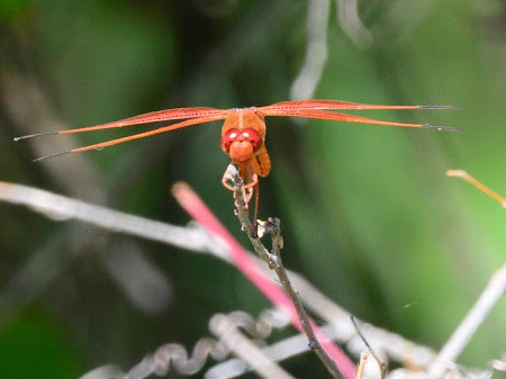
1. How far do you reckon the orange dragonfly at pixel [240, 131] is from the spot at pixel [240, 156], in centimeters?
0.5 centimeters.
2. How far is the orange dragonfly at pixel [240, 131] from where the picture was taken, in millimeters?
247 millimeters.
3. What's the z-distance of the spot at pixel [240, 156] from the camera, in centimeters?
24.6 centimeters.
